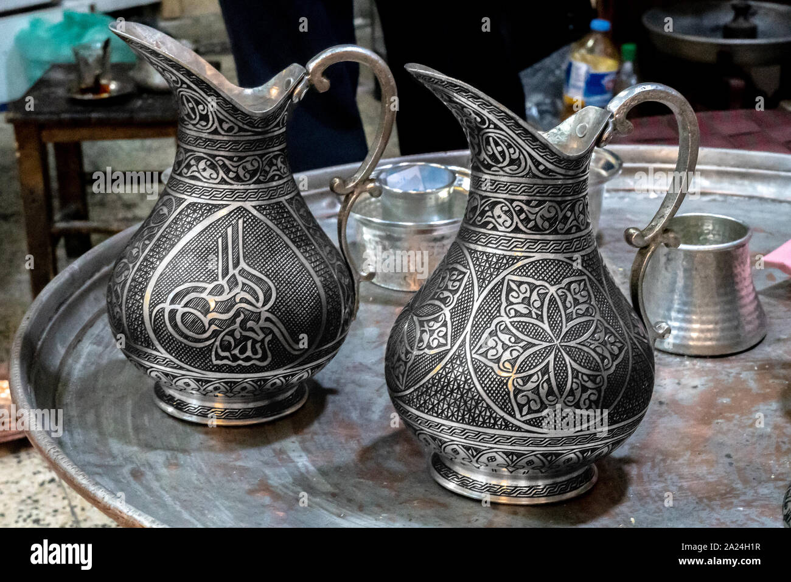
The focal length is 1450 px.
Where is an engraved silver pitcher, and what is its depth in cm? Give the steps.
Position in the image: (530, 308)
Endpoints: (499, 501), (569, 118)
Size in the image = √((569 - 499)² + (501 - 118)²) = 389 px
Real size ≈ 24.3 cm
Distance = focal length × real size / size in the image = 1450 × 24.3 / 389 = 90.6 cm
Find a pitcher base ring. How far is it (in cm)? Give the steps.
Position in the image: (511, 484)
Endpoints: (432, 475), (592, 486)
Size in the image = √((592 - 432)² + (486 - 475)²) = 160 px
Real size ≈ 10.4 cm
Distance = focal length × real size / size in the image = 1450 × 10.4 / 160 = 94.2 cm
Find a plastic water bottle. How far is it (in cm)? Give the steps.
Position in the image: (591, 70)
Endpoints: (572, 114), (605, 20)
Size in the image = √((605 - 572)² + (114 - 20)²) = 100 px
Real size ≈ 15.9 cm
Distance = focal length × real size / size in the image = 1450 × 15.9 / 100 = 230.6 cm
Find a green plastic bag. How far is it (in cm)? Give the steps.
Position in the image: (62, 39)
Endpoints: (18, 48), (113, 34)
Size in the image = √((113 - 18)² + (48 - 34)²) = 96 px
Real size ≈ 18.1 cm
Distance = focal length × real size / size in the image = 1450 × 18.1 / 96 = 273.4 cm
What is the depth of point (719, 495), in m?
0.955
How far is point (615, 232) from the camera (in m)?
1.318
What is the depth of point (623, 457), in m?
0.994
